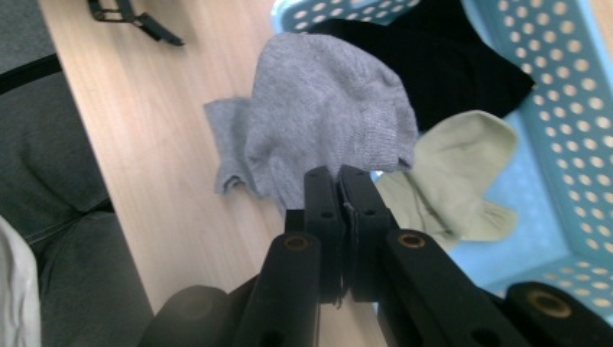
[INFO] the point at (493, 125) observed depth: 11 inches.
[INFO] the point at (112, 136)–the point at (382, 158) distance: 11 inches.
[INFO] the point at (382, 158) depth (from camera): 6 inches.
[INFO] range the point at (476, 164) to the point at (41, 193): 20 inches.
